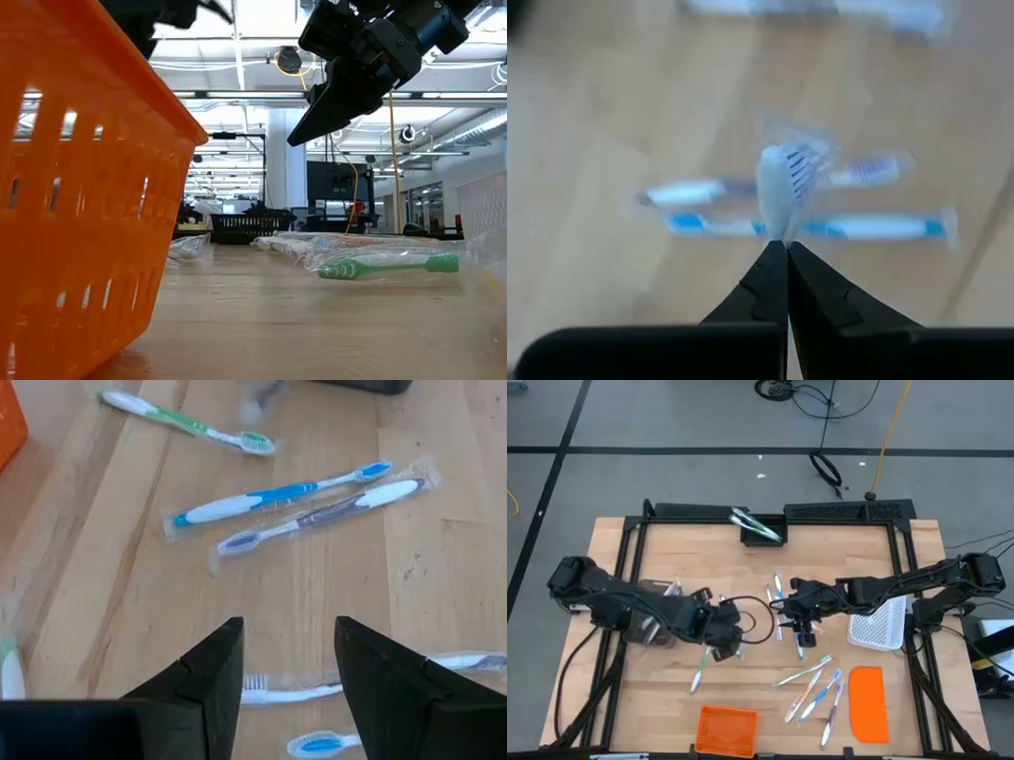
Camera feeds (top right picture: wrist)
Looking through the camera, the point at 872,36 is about 0.230 metres away.
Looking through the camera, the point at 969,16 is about 0.217 metres away.
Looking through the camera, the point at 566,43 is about 0.285 metres away.
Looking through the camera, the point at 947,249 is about 0.215 metres away.
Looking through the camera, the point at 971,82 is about 0.216 metres away.
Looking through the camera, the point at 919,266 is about 0.218 metres away.
